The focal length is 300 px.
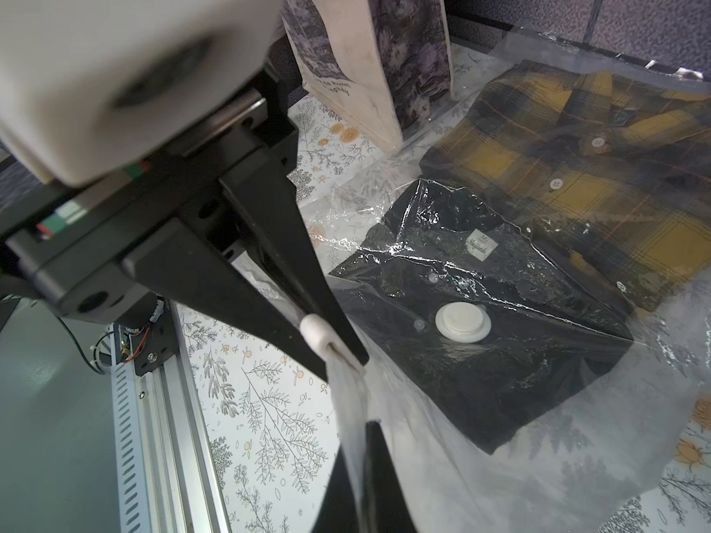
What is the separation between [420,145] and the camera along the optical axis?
500 millimetres

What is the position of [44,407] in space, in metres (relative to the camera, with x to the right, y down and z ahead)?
(-0.509, 0.215, 0.488)

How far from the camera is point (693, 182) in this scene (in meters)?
0.280

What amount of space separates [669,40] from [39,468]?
1015 millimetres

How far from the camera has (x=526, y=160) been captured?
1.192 ft

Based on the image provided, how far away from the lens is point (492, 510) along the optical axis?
0.860ft

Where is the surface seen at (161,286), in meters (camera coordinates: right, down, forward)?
(-0.058, 0.006, 0.089)

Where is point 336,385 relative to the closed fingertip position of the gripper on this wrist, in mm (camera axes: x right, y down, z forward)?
(-7, -16, 0)

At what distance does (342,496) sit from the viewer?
6.6 centimetres

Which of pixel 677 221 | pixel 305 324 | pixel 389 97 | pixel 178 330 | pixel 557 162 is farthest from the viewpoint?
pixel 178 330

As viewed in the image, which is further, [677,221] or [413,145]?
[413,145]

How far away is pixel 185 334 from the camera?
468 millimetres

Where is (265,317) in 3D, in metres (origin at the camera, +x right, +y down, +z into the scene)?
(-0.034, 0.018, 0.111)

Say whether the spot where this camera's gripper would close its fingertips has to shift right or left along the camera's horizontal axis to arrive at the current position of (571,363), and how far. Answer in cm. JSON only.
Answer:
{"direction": "right", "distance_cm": 19.5}

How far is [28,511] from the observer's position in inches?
16.20

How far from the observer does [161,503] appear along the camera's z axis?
36.0 centimetres

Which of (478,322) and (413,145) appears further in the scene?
(413,145)

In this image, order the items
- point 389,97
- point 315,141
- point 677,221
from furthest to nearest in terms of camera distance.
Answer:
point 315,141 → point 389,97 → point 677,221

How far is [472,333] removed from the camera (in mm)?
303

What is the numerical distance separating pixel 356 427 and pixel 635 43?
589mm

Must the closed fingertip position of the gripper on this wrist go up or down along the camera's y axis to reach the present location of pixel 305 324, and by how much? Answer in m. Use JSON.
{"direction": "up", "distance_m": 0.032}

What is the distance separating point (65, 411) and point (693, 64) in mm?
987

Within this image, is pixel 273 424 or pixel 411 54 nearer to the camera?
pixel 273 424

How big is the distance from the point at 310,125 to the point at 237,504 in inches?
23.70

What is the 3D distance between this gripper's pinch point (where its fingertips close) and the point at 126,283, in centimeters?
8.8

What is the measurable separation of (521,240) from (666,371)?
165 millimetres

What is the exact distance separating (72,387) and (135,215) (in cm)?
60.1
